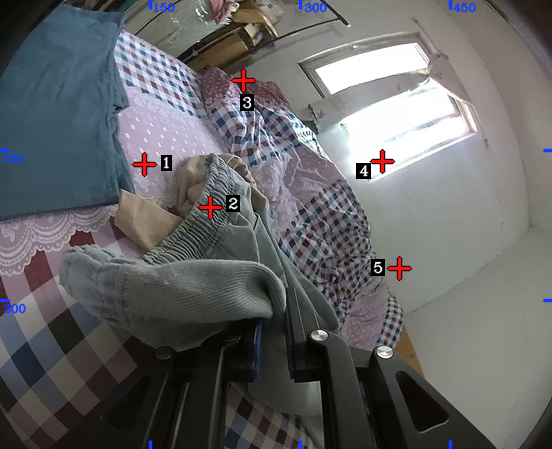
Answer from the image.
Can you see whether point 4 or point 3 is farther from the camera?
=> point 4
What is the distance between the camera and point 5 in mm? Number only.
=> 1409
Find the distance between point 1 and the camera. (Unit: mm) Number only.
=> 225
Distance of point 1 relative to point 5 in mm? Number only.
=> 1676
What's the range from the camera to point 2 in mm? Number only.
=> 247
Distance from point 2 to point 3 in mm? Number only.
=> 1034
